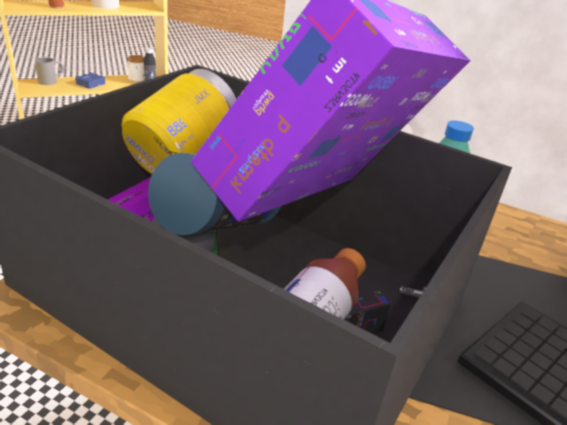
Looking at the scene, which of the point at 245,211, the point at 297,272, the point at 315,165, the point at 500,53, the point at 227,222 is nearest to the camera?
the point at 245,211

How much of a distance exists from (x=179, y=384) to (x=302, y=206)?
0.299m

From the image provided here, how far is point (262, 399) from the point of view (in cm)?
37.6

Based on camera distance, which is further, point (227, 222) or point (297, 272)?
point (297, 272)

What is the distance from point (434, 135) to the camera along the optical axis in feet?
3.075

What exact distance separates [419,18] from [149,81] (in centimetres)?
31.1

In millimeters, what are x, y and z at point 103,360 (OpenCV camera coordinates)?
(-165, 136, 477)

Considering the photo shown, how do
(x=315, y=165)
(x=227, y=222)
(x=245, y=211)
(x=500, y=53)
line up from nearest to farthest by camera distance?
(x=245, y=211) → (x=315, y=165) → (x=227, y=222) → (x=500, y=53)

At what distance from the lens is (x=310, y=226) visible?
0.673m

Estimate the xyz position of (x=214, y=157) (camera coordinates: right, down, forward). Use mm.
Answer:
(-53, -42, 399)

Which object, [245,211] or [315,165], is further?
[315,165]

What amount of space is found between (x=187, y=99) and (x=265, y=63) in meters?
0.190

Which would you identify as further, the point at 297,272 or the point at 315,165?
the point at 297,272

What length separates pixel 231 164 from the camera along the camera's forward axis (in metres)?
0.392

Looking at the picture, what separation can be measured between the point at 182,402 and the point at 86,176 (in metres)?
0.273

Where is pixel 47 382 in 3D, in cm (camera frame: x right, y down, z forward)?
(-58.5, 42.2, 129.2)

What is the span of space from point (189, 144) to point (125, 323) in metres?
0.186

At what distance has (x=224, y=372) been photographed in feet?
1.274

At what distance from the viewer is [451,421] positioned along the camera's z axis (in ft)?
1.514

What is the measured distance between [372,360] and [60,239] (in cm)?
28.3

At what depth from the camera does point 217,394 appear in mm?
407

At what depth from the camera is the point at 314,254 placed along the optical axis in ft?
2.084

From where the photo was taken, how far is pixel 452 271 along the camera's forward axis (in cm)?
38.0
